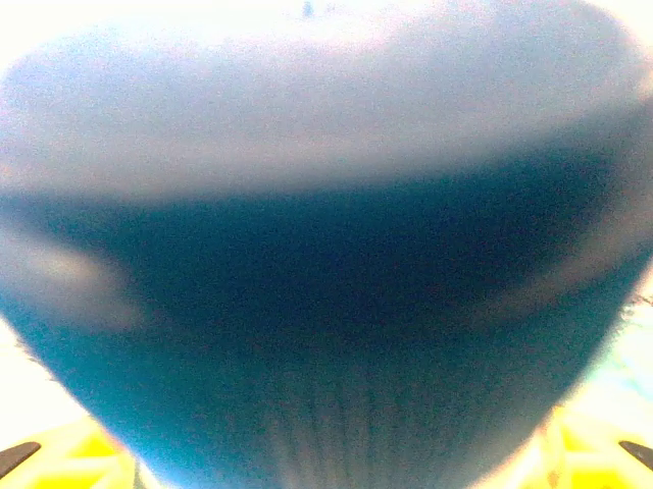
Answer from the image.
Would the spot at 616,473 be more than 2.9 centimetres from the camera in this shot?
yes

